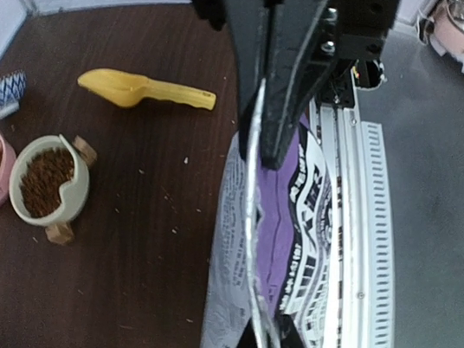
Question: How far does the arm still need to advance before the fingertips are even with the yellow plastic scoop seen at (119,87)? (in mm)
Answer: 351

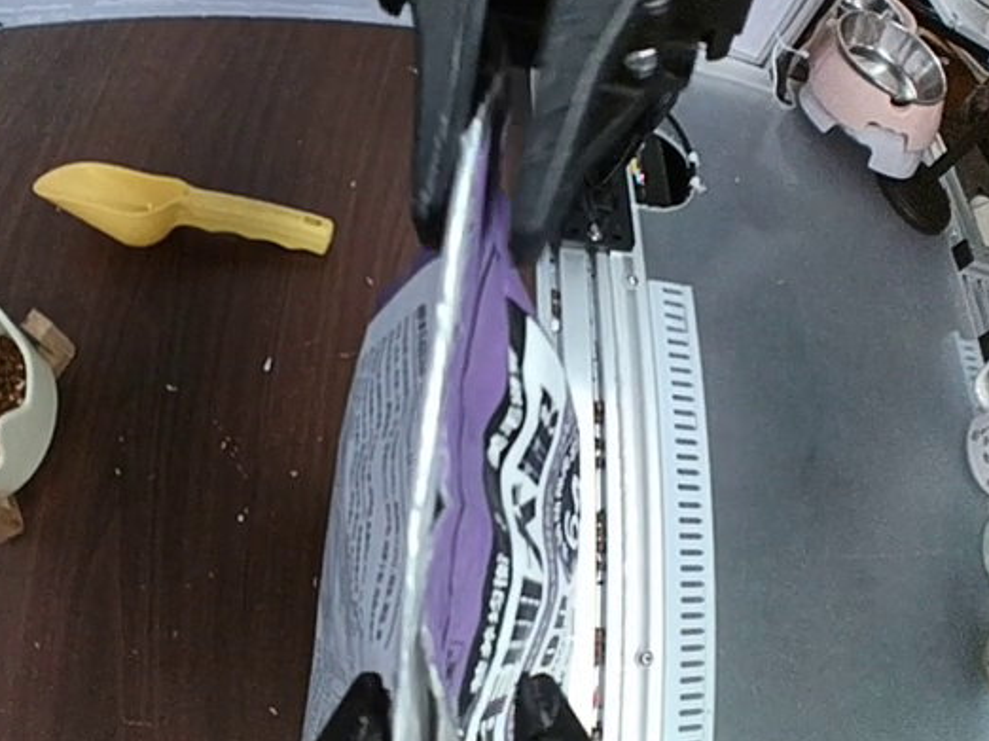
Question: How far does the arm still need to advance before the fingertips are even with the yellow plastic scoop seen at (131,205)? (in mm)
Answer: 362

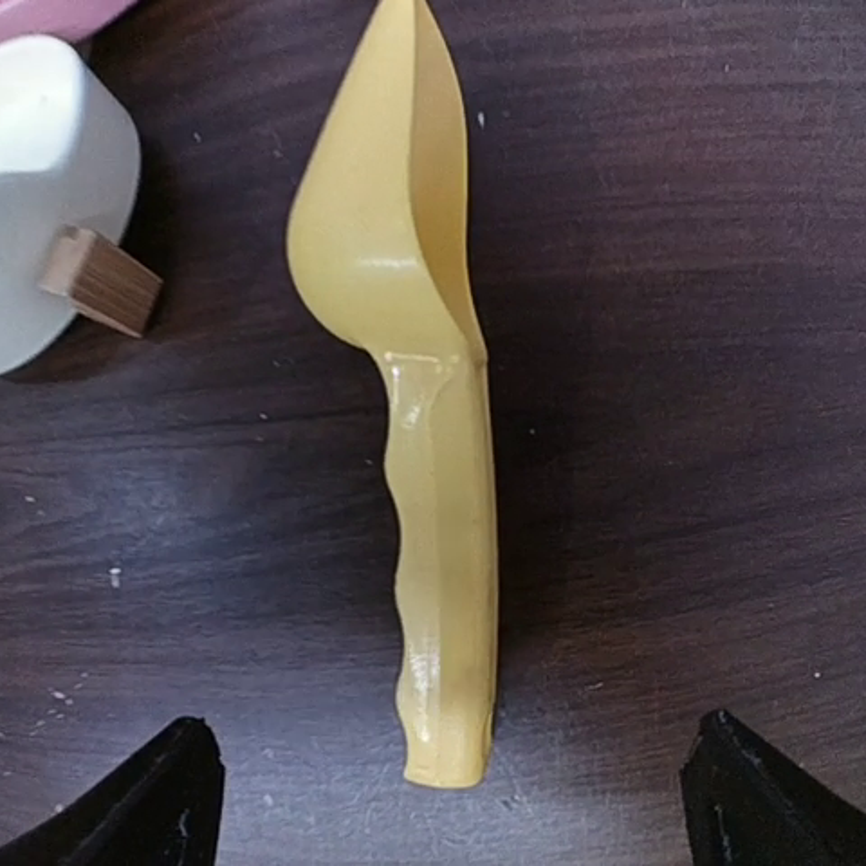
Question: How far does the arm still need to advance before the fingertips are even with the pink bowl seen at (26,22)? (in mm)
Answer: 166

